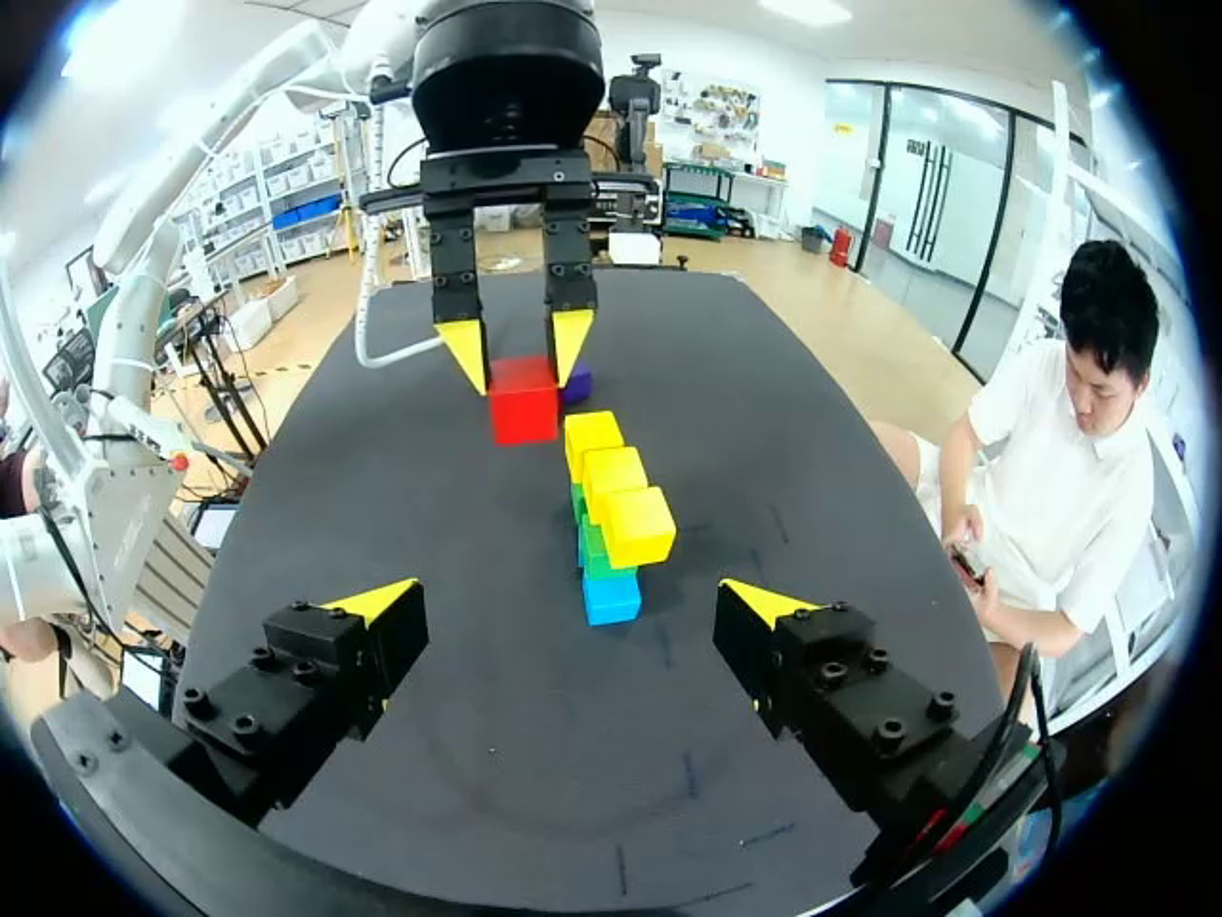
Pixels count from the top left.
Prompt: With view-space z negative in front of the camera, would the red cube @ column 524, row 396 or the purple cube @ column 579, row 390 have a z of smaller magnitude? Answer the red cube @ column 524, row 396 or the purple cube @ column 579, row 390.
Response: the red cube

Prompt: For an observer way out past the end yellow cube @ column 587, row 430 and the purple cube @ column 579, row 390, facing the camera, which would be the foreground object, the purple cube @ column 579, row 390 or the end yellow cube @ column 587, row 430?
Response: the purple cube

